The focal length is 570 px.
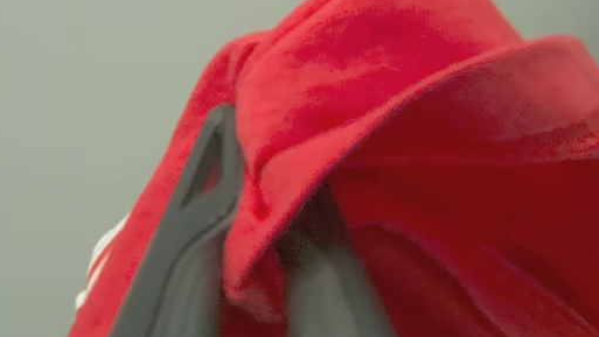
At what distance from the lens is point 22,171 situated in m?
0.450

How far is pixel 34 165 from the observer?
454 millimetres

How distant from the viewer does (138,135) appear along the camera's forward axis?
1.675ft

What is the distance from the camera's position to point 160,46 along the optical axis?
20.14 inches

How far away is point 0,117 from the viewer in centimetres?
43.0

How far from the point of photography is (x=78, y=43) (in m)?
0.461

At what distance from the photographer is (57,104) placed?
0.458 meters
